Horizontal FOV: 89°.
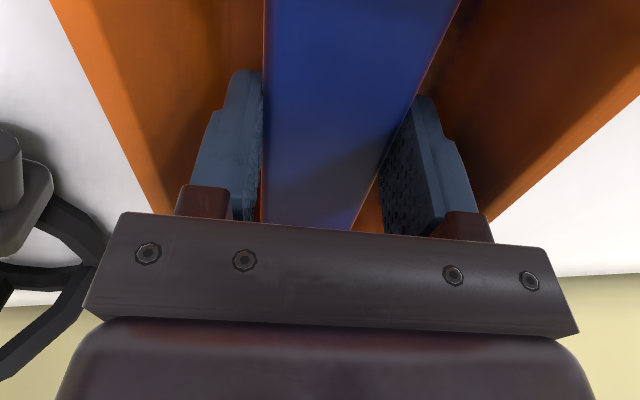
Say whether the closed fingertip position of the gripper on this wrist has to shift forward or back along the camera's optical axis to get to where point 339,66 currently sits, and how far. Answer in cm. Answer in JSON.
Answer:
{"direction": "back", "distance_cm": 3.4}

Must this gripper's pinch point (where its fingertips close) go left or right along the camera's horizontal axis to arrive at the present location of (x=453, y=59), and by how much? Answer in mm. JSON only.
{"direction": "right", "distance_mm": 47}

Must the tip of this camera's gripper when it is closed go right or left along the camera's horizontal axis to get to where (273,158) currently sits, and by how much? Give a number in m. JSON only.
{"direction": "left", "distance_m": 0.021}

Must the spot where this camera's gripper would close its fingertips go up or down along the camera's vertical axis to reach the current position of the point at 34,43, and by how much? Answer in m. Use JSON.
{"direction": "up", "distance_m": 0.030}

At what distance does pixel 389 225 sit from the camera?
12.0 centimetres

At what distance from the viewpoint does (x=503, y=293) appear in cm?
6.8

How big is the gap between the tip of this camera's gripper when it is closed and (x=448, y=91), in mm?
49

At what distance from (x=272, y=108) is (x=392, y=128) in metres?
0.042

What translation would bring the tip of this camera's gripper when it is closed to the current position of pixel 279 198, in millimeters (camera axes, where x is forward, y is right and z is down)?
(22, -22, 30)

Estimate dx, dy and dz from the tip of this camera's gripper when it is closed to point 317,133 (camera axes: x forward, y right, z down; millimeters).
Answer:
(-12, -4, 7)

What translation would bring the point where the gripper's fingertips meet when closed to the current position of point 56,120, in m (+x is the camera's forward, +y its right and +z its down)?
(0.029, -0.131, -0.008)

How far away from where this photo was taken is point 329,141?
4.70 inches

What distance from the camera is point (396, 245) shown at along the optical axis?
71 mm

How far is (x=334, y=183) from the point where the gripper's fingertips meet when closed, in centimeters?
2.6

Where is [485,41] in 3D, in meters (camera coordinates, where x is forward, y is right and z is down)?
(0.108, 0.055, -0.053)

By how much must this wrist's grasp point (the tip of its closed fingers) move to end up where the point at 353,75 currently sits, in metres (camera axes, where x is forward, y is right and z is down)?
(-0.031, 0.007, -0.007)

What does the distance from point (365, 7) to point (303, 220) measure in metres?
0.105

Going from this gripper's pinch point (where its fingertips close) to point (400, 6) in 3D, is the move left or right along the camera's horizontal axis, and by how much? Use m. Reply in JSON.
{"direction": "right", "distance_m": 0.017}

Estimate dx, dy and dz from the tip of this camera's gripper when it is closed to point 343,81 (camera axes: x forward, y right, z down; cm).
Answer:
(-2.9, 0.4, -0.6)
